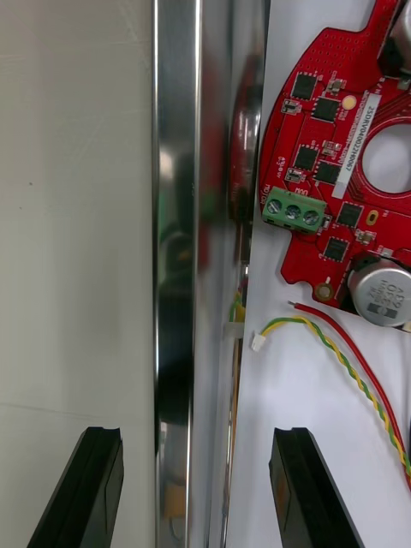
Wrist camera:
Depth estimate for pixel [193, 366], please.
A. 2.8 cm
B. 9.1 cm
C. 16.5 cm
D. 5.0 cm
B. 9.1 cm
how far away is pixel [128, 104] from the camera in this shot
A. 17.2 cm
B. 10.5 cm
B. 10.5 cm
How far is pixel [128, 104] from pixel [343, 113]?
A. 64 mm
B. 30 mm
A. 64 mm
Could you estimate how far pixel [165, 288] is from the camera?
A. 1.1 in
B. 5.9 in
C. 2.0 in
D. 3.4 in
D. 3.4 in
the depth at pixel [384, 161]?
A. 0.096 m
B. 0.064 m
A. 0.096 m
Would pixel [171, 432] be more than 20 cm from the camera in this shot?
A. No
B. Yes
A. No
